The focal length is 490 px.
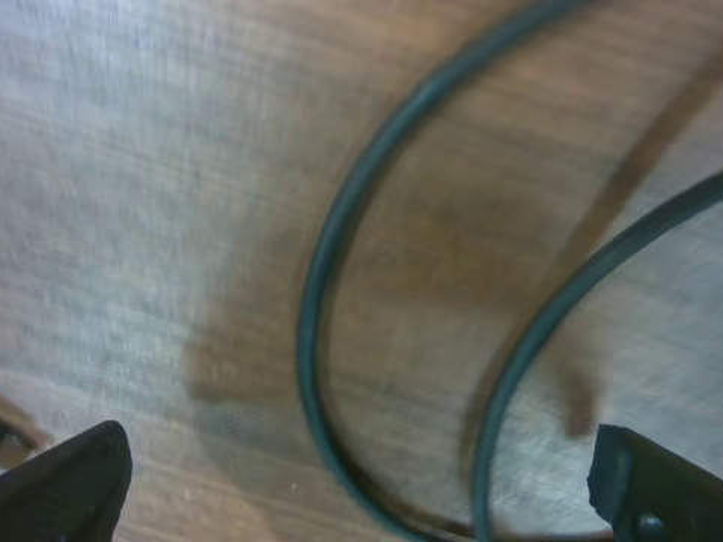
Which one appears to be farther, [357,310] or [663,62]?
[357,310]

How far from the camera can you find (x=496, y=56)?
0.08m

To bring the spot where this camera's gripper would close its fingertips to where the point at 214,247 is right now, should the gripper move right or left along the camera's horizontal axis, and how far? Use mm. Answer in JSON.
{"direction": "left", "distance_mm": 30}

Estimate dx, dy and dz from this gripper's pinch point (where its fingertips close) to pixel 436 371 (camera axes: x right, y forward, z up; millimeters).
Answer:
(14, 6, 14)

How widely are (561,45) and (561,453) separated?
8.1cm

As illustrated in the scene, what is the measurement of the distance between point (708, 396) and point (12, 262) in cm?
14.5

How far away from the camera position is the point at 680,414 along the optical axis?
9.8 centimetres

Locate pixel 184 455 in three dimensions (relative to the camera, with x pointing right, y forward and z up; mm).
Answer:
(-42, 115, -43)

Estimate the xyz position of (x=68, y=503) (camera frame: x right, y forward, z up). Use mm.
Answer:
(-46, 77, -37)

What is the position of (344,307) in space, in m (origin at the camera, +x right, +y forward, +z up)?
(-0.003, 0.098, -0.007)

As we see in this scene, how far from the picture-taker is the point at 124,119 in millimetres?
89

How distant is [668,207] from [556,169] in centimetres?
2.1

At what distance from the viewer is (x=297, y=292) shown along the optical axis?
3.85 inches

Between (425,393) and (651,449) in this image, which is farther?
(425,393)

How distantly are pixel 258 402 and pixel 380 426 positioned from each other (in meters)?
0.03

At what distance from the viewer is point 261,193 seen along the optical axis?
0.300 feet

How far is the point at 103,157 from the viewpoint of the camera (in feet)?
0.30

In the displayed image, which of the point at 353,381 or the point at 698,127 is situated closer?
the point at 698,127

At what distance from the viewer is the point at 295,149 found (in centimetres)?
8.8

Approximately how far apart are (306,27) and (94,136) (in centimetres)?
4.5

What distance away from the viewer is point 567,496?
108 millimetres

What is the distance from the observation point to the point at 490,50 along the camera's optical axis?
7.9cm

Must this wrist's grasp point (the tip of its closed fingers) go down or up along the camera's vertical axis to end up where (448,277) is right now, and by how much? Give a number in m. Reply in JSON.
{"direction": "up", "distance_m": 0.033}

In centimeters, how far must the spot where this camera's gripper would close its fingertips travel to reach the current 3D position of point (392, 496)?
2.6

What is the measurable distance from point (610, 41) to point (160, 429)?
0.12 m
